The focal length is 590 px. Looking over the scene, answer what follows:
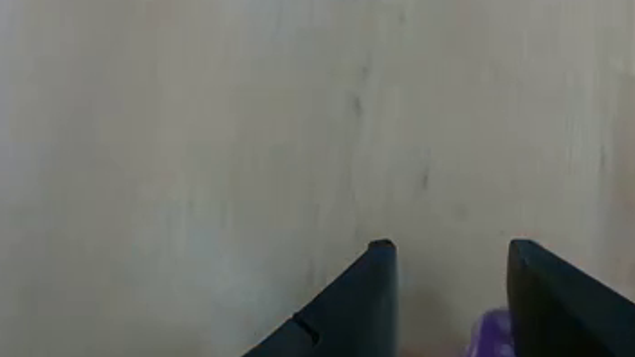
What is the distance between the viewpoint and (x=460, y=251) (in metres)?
0.118

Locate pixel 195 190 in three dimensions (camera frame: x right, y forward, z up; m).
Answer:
(-0.024, 0.125, -0.002)

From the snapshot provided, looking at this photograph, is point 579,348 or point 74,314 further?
point 74,314

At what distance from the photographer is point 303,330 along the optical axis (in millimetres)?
72

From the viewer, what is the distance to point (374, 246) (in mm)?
105

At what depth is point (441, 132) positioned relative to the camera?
0.124 meters

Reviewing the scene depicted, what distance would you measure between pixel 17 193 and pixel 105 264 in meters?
0.023

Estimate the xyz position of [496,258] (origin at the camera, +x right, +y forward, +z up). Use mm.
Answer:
(37, 118, -17)

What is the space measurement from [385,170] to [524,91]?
0.117ft

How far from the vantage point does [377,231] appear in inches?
4.74

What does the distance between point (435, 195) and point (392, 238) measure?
0.51 inches

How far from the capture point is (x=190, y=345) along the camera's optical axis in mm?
118

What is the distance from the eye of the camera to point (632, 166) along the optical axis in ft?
0.392

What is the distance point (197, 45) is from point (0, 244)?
0.055 meters

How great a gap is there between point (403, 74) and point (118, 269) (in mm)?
70

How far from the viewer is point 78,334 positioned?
120mm

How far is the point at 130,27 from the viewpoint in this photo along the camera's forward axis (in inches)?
5.26

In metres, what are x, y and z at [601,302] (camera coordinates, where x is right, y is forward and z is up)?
(0.038, 0.074, -0.017)

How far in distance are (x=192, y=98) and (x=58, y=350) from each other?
0.181 feet

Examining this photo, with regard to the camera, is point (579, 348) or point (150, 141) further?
point (150, 141)
